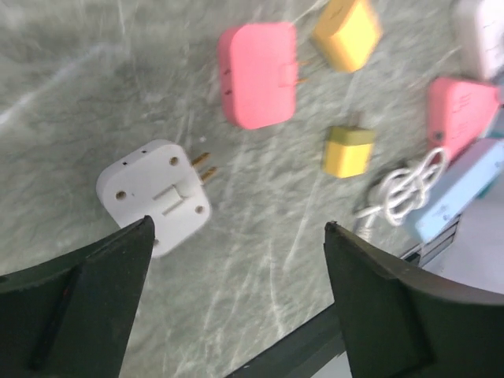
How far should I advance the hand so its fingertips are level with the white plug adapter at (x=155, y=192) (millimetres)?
Around 34 mm.
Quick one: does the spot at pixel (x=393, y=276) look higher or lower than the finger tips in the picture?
Lower.
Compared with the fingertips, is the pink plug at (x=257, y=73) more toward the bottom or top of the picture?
Top.
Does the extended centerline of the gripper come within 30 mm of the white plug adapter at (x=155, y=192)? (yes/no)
No.
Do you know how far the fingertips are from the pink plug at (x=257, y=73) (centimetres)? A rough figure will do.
Around 11 cm.
